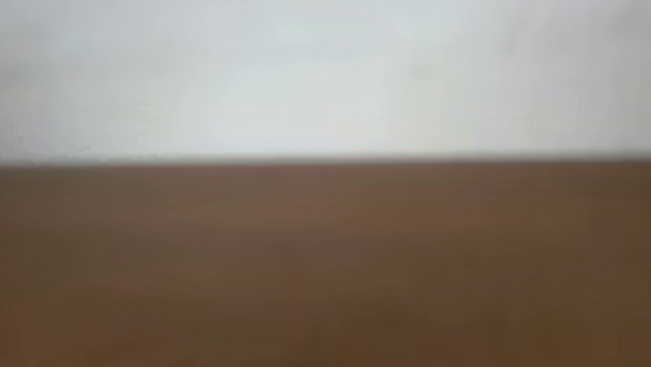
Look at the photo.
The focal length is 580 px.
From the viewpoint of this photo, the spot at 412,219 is 53.1 centimeters away.
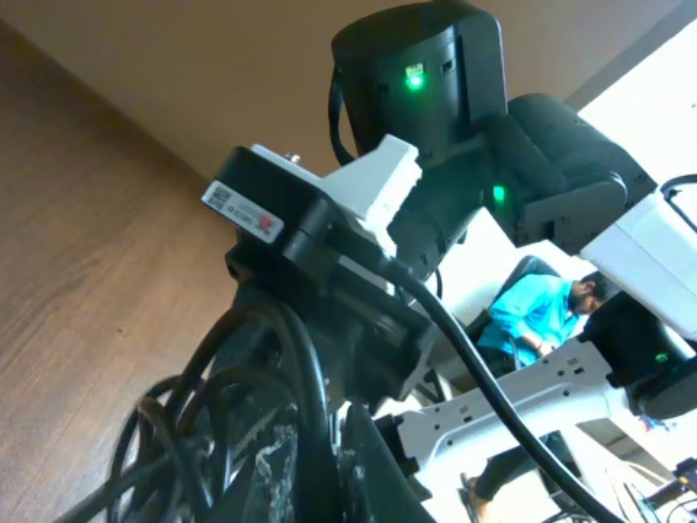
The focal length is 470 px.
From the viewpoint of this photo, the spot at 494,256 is 259.2 centimeters away.
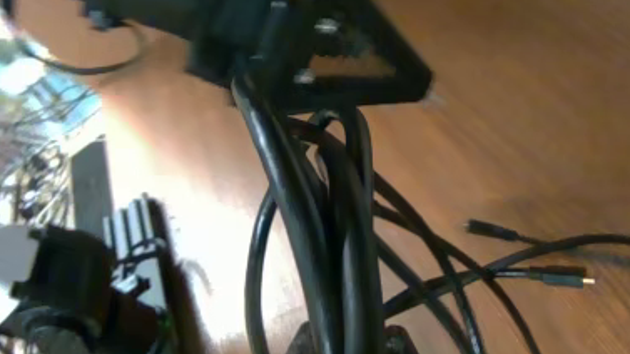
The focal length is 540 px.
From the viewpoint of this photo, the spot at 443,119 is 53.4 centimeters away.
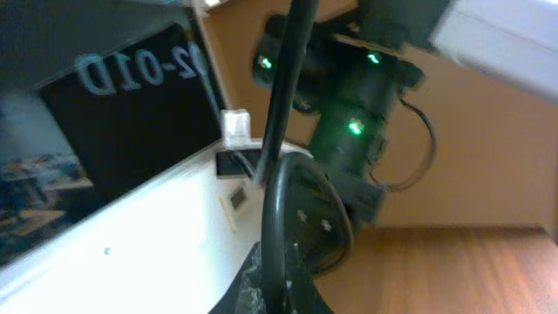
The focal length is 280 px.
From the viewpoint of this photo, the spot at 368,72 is 22.2 centimeters away.
